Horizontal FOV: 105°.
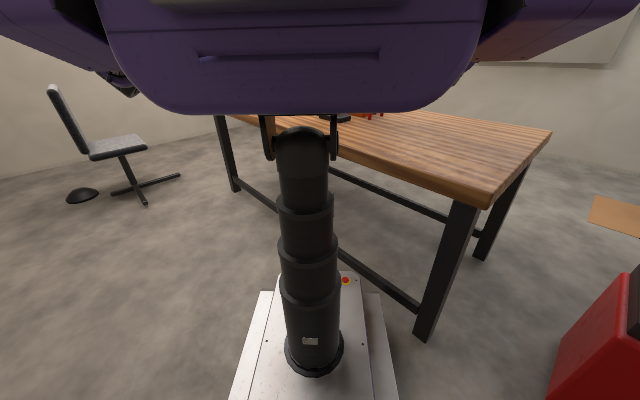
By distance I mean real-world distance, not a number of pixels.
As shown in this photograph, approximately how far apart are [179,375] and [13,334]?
0.916 meters

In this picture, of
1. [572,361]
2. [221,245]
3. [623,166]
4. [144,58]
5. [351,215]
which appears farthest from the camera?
[623,166]

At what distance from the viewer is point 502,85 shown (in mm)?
2905

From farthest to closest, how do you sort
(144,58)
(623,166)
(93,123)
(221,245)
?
(93,123) > (623,166) > (221,245) > (144,58)

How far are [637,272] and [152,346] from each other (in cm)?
188.3

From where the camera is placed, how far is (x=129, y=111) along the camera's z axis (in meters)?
3.183

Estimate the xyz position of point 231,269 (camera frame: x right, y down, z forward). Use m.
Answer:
(-0.542, 0.426, 1.510)

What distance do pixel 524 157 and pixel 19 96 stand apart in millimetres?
4274

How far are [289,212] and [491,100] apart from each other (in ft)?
11.707

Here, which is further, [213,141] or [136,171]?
[213,141]

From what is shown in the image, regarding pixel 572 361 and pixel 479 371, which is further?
pixel 479 371

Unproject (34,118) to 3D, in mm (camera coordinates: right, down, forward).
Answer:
(-3091, -882, 2668)

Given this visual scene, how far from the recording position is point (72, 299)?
135.3cm

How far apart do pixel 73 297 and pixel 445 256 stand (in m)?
1.902

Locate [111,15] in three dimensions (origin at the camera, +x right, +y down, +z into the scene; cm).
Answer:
(-26.7, -23.6, 31.6)

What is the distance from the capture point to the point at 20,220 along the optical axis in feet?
6.577

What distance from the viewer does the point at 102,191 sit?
2.388m

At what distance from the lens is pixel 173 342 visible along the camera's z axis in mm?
1142

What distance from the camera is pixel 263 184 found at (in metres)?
2.435

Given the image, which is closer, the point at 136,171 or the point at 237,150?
the point at 136,171

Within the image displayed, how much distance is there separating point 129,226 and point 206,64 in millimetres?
2082

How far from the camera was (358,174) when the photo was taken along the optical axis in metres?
2.575

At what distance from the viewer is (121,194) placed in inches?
91.74
